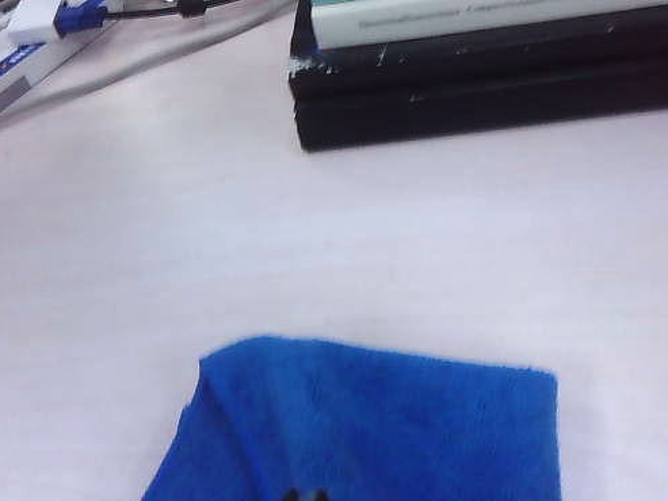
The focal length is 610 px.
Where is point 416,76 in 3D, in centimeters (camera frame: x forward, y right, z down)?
(36.4, 4.9, -10.3)

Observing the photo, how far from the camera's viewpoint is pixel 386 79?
0.366 m

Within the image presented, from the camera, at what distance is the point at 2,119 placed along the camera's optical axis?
49.9 cm

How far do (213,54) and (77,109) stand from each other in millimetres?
114

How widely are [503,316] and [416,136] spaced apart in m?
0.146

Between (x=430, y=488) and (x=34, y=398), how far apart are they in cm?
19.7

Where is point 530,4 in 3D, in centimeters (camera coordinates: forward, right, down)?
(35.2, 11.3, -14.1)

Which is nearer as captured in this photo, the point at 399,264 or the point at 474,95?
the point at 399,264

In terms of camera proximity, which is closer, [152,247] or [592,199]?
[592,199]

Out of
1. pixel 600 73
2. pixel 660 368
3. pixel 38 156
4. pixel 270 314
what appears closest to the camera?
pixel 660 368

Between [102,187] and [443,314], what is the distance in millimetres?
247

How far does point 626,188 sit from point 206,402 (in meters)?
0.234

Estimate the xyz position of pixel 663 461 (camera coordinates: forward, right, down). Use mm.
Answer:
(218, 119, 76)

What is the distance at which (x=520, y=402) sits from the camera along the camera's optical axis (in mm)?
224

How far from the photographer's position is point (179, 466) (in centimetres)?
24.3

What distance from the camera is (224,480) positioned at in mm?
234

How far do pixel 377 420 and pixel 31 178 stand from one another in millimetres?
326

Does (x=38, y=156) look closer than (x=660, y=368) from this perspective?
No

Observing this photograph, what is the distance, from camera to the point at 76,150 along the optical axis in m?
0.446

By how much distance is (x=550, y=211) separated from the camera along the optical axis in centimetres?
31.6

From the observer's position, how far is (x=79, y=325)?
32.5 cm

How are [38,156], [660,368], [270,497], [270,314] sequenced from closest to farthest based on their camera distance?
[270,497] → [660,368] → [270,314] → [38,156]

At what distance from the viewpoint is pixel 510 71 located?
35.7 centimetres
